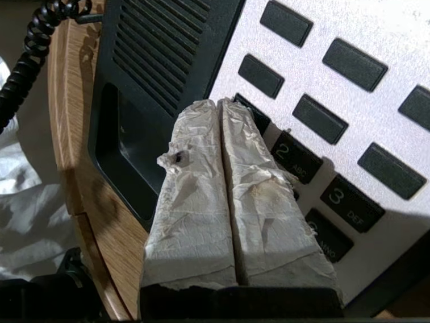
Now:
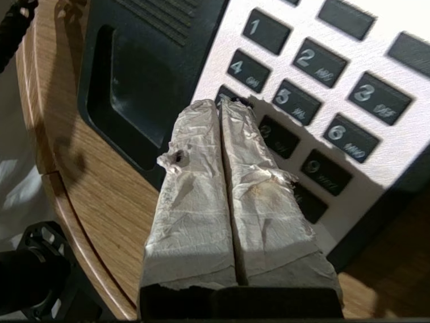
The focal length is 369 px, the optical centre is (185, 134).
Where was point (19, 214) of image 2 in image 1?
[61, 235]
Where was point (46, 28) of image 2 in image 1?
[75, 76]
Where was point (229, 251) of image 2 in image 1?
on the gripper
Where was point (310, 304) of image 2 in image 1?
on the gripper
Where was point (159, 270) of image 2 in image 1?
on the gripper
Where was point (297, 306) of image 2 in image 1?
on the gripper
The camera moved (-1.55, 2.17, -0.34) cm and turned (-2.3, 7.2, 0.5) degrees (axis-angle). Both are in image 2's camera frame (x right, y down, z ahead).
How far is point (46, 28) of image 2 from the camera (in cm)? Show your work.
Same point in image 1: (75, 76)
Lens distortion: small
With the camera's turn undone = (75, 76) rotated by (2.3, -7.2, -0.5) degrees = (21, 59)
Parallax in y = 59 - 28 = 31 px
Pixels from centre = 59 - 134 = -75 px
Depth = (focal length * move down - pixels from centre * move ahead) / parallax = (369 * 2.17 - (-75) * (-0.34)) / 31 = (800.73 - 25.5) / 31 = 775.23 / 31 = 25.0 cm
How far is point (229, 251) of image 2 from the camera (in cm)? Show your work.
Same point in image 1: it moves with the camera, so can't triangulate
Depth by eye ≈ 7.5 cm
